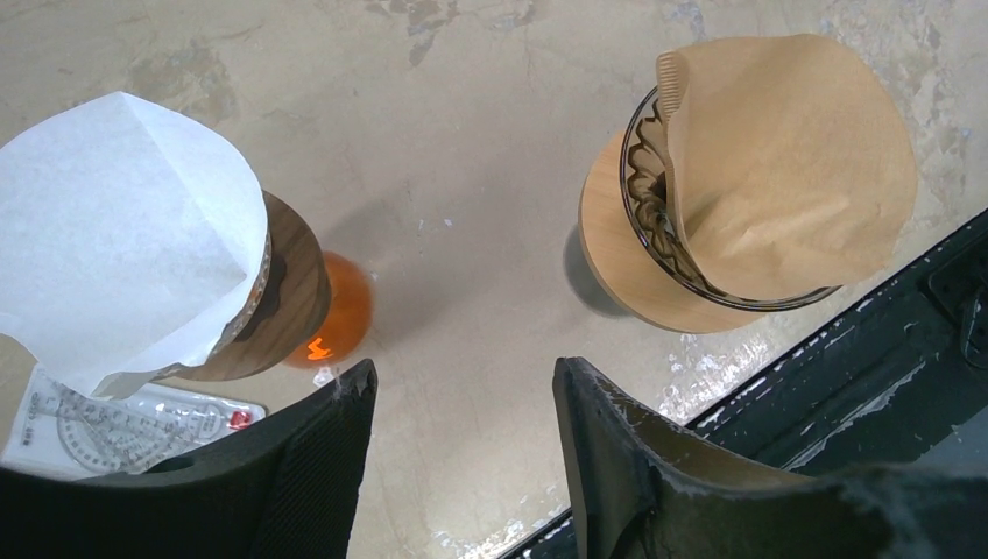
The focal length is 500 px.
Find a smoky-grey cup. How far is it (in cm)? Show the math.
Position in the image: (583, 289)
Edges: (565, 242), (609, 317)
Size in pixels = sqrt((609 - 565)**2 + (317 - 242)**2) = 87 px
True size ~ 6.8 cm
Depth = focal length * true size / size in pixels = 500 * 6.8 / 87 = 39.1 cm
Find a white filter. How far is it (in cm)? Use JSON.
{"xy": [128, 233], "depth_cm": 20.5}
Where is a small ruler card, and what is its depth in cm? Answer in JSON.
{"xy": [105, 425], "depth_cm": 36.2}
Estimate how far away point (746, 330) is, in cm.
39.2
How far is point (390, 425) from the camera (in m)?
0.372
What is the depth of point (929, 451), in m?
0.371
